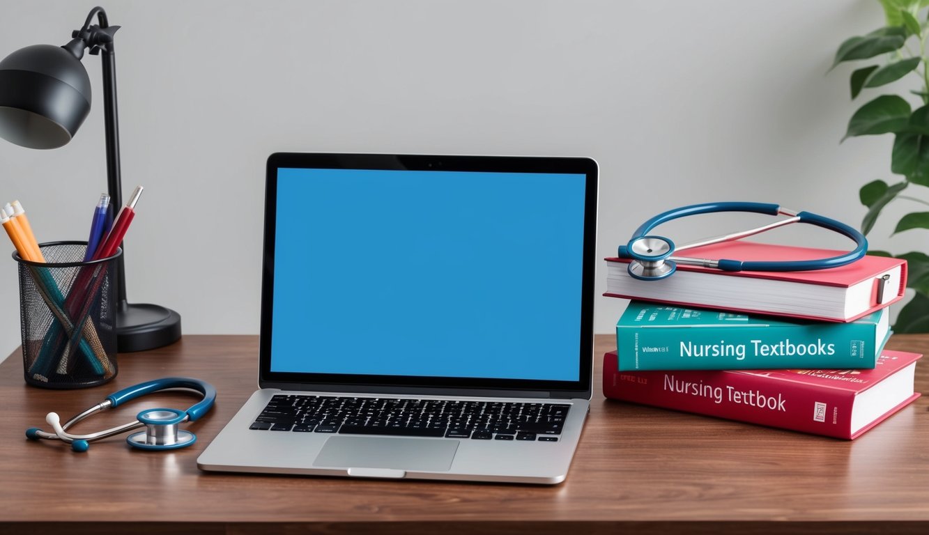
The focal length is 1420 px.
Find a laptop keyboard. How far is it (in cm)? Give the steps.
Pixel: (413, 417)
Endpoints: (260, 414), (564, 423)
Size in the image = sqrt((564 - 260)^2 + (423 - 414)^2) = 304 px
True size: about 26.7 cm
Depth = focal length * true size / size in the image = 1420 * 26.7 / 304 = 124.7 cm
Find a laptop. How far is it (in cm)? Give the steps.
Pixel: (420, 318)
Endpoints: (197, 460), (596, 214)
Size in the image = sqrt((596 - 197)^2 + (460 - 214)^2) = 469 px
True size: about 43.3 cm
Depth = focal length * true size / size in the image = 1420 * 43.3 / 469 = 131.1 cm
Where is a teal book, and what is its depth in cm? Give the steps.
Pixel: (742, 340)
Endpoints: (616, 336), (884, 344)
Size in the image = sqrt((884 - 616)^2 + (344 - 336)^2) = 268 px
True size: about 23.5 cm
Depth = focal length * true size / size in the image = 1420 * 23.5 / 268 = 124.5 cm
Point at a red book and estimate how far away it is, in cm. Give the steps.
Pixel: (778, 395)
Endpoints: (603, 389), (918, 395)
Size in the image = sqrt((918 - 603)^2 + (395 - 389)^2) = 315 px
True size: about 27.6 cm
Depth = focal length * true size / size in the image = 1420 * 27.6 / 315 = 124.4 cm
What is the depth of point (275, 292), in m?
1.334
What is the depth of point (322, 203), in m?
1.334
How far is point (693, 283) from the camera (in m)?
1.288
